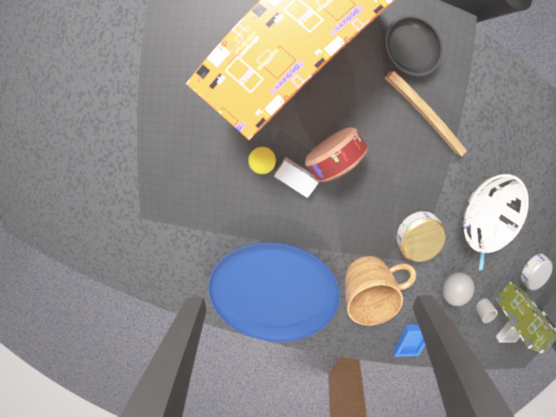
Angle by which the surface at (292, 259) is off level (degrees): 0°
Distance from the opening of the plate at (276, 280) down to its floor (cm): 2 cm
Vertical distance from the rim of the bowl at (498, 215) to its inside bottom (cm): 5 cm
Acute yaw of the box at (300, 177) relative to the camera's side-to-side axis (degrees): 33°
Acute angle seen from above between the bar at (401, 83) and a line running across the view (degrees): 38°
